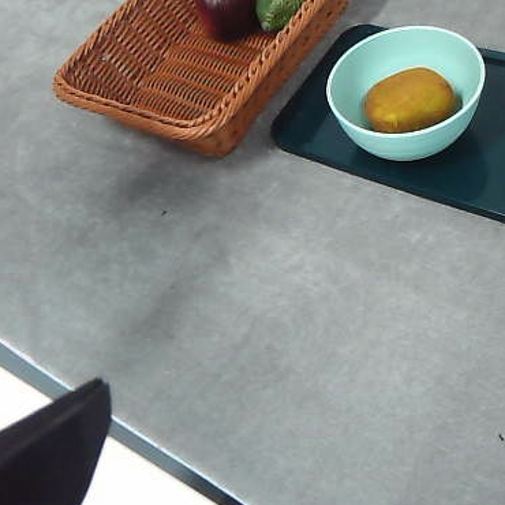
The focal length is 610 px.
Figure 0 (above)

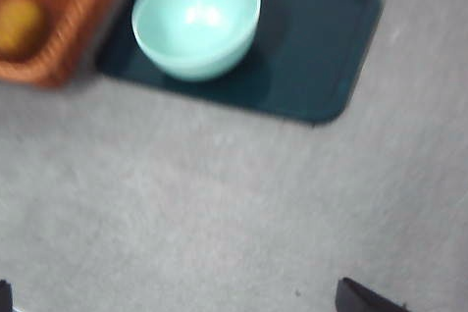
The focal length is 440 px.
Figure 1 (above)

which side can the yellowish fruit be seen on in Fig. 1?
left
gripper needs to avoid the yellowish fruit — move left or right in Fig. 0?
left
